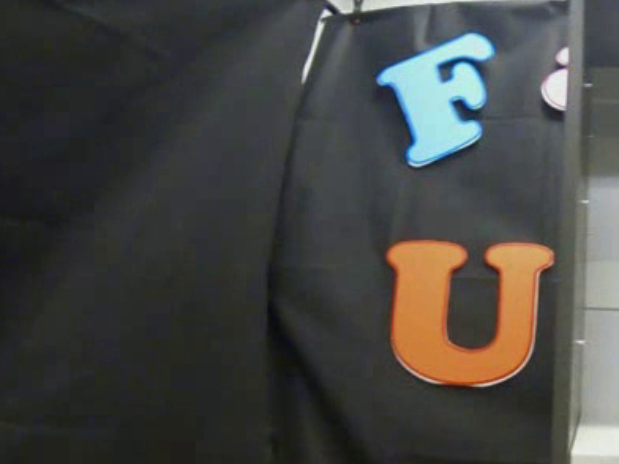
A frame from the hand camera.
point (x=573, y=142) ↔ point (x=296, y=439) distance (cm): 78.4
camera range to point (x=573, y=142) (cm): 40.3
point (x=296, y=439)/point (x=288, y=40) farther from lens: point (x=288, y=40)
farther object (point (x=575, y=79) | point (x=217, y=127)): point (x=217, y=127)
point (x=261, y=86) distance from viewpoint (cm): 101.7
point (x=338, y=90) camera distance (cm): 107.4
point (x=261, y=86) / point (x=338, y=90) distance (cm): 17.5
